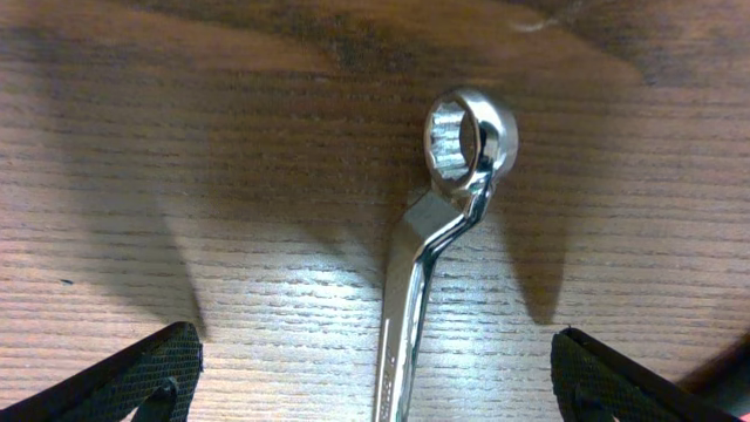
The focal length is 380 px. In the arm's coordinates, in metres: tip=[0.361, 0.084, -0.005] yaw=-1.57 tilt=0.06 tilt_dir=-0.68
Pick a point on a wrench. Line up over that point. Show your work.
Wrench: at (413, 281)
Going straight down, the gripper lands at: (373, 327)
Error right in the image ~ 0.009 m
Error up in the image ~ 0.017 m
Image right, in the arm's axes = (cos(yaw), sin(yaw)) = (cos(-1.57), sin(-1.57)) = (0.001, -1.000)
Image up, in the arm's axes = (-sin(yaw), cos(yaw)) = (1.000, 0.001)
Move = error right * image right + error up * image up = 0.009 * (0.001, -1.000) + 0.017 * (1.000, 0.001) = (0.017, -0.009) m
Goal = tip + move = (0.361, 0.084) + (0.017, -0.009) = (0.378, 0.075) m
Distance to move = sqrt(0.017**2 + (-0.009)**2) = 0.019 m
Lined up before moving (within 0.02 m)? 0.019 < 0.02, so yes
